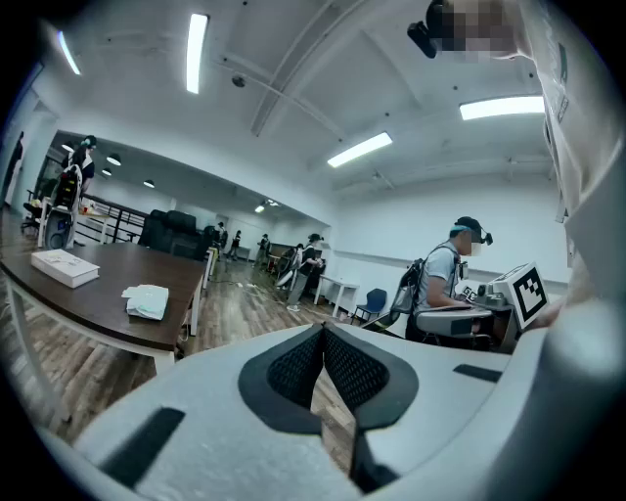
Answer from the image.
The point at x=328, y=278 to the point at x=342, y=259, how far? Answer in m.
0.720
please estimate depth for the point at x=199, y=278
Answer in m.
0.770
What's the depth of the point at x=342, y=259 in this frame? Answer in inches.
150.8
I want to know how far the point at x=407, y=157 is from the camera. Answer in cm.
224.3
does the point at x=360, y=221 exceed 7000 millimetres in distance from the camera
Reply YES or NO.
NO
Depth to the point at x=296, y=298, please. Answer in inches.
115.9
